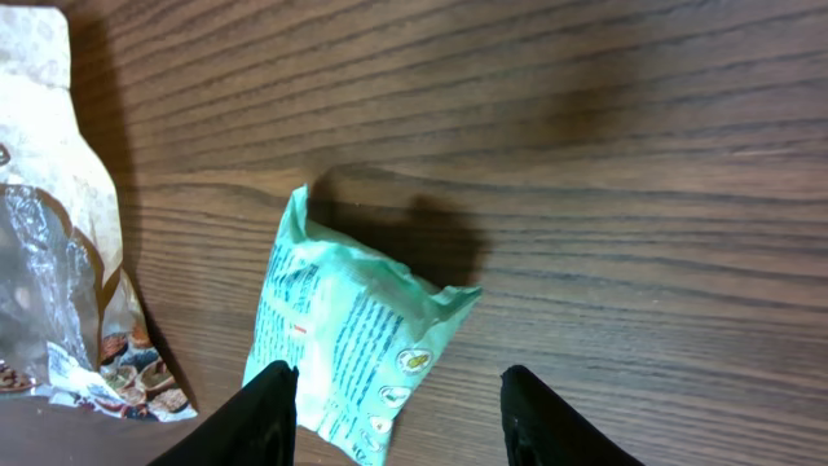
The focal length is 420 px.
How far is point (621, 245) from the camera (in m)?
0.13
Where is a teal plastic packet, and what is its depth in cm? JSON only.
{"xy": [357, 321], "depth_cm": 14.1}
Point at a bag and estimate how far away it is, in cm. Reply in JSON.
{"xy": [79, 355], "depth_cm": 20.9}
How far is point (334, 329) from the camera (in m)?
0.14
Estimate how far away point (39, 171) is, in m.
0.18
